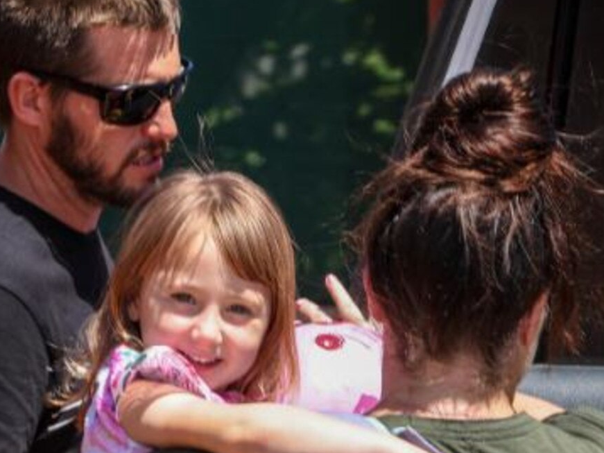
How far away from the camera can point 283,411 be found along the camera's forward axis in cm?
333

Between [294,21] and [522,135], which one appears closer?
[522,135]

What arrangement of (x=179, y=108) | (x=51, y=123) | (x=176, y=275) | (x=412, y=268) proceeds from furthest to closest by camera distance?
(x=179, y=108) → (x=51, y=123) → (x=176, y=275) → (x=412, y=268)

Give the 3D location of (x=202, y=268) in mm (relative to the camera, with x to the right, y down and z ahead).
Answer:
(-138, 57, 3859)

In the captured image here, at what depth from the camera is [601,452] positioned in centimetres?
336

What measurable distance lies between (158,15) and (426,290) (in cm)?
155

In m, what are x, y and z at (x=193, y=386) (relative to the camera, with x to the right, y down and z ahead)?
(-0.15, 0.21, 3.77)

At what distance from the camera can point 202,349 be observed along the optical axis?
3.90 m

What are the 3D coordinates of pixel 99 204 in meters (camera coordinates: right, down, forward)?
(-0.34, -0.04, 4.67)

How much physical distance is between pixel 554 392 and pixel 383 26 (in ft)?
19.6

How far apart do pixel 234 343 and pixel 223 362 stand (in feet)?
0.13

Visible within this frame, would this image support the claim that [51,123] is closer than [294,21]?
Yes

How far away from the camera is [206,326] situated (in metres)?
3.85

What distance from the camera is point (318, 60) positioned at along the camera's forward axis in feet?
33.5

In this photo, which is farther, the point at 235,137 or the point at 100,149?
the point at 235,137

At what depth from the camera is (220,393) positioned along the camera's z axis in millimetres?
4078

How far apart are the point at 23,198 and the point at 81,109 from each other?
0.64 ft

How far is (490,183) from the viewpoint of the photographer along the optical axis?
10.9 feet

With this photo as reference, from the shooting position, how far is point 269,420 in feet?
10.8

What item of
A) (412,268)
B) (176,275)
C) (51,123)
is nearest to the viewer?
(412,268)

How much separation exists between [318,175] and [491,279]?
711 centimetres

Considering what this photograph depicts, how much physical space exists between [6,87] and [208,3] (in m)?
5.62

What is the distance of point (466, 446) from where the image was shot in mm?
3276
